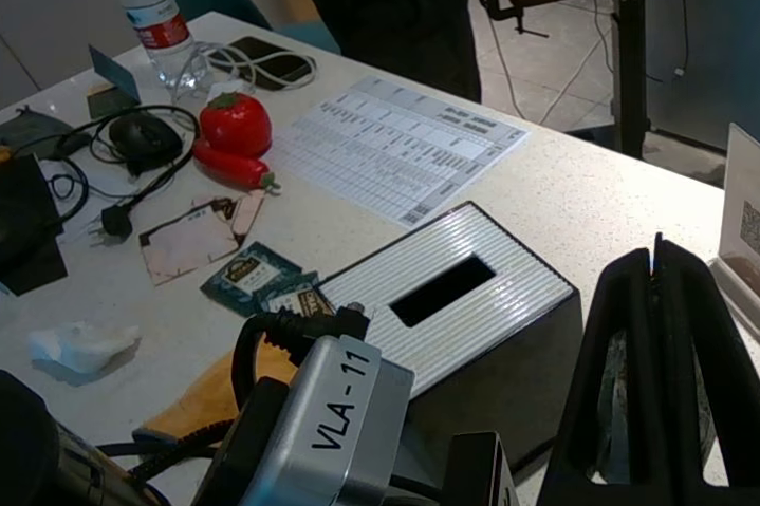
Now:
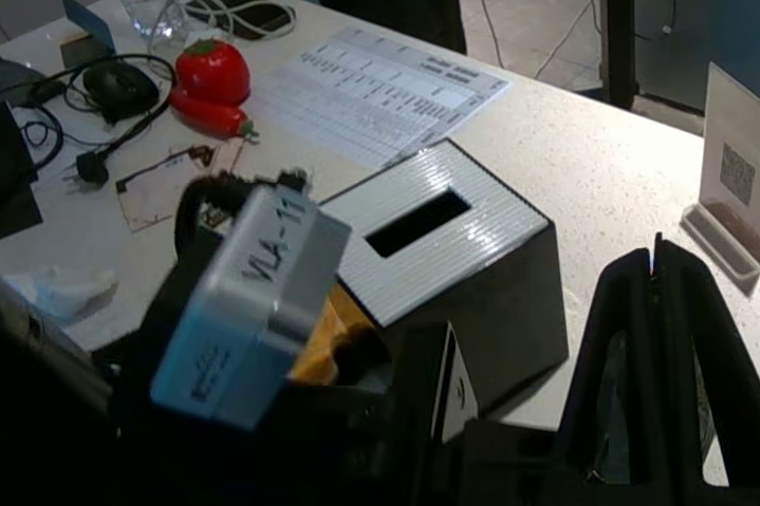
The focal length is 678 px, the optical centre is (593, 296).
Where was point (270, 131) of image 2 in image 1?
[290, 182]
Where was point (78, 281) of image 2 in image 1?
[102, 338]
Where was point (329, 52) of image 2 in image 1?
[349, 102]
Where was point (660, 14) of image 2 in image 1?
[670, 52]
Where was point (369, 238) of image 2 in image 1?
[394, 305]
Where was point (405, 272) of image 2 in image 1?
[431, 341]
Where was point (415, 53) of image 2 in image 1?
[434, 103]
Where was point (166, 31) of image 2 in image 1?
[190, 82]
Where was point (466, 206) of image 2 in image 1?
[491, 273]
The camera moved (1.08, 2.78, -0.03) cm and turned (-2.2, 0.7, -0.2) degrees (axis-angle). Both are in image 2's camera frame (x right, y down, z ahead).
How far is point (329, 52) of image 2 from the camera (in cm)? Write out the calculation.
In image 1: (349, 102)
Lens distortion: small
Corrected for the turn = (349, 102) rotated by (2.2, -0.7, 0.2) degrees = (337, 72)
Shift in y = 72 - 52 = 20 px
Pixels from centre = 72 - 296 = -224 px
Depth = (focal length · move down - pixels from centre · move ahead) / shift = (678 · 2.78 - (-224) · (-0.03)) / 20 = (1884.84 - 6.72) / 20 = 1878.12 / 20 = 93.9 cm
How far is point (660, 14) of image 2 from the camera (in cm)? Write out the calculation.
In image 1: (670, 52)
Lens distortion: small
Corrected for the turn = (670, 52) rotated by (2.2, -0.7, 0.2) degrees = (664, 23)
Shift in y = 23 - 14 = 9 px, too small to triangulate
Depth ≈ 190.4 cm
